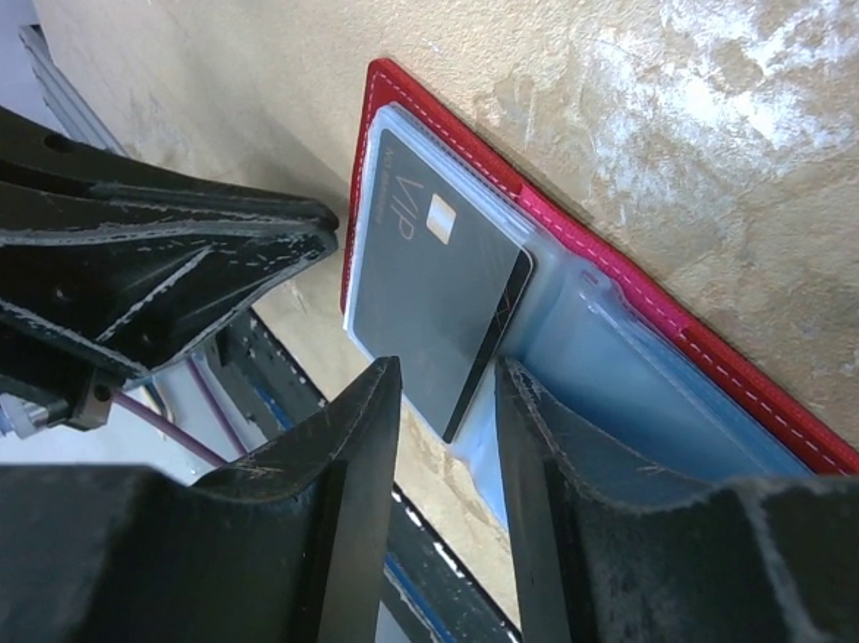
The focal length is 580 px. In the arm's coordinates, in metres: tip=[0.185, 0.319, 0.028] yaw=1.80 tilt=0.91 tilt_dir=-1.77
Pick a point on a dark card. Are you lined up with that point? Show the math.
Dark card: at (443, 277)
Going straight down, the gripper lands at: (466, 358)
Gap right in the picture ≈ -0.008 m
Gap up in the picture ≈ 0.021 m
Picture right, in the arm's axes = (cos(yaw), sin(yaw)) = (cos(1.80), sin(1.80)) = (-0.227, 0.974)
Picture up, in the arm's axes = (-sin(yaw), cos(yaw)) = (-0.974, -0.227)
Move = gap right × picture right + gap up × picture up = -0.008 × (-0.227, 0.974) + 0.021 × (-0.974, -0.227) = (-0.019, -0.013) m
New position = tip + move = (0.185, 0.319) + (-0.019, -0.013) = (0.166, 0.306) m
Length of the move = √((-0.019)² + (-0.013)²) = 0.023 m
Lined up (within 0.02 m)? 0.023 ≥ 0.02, so no
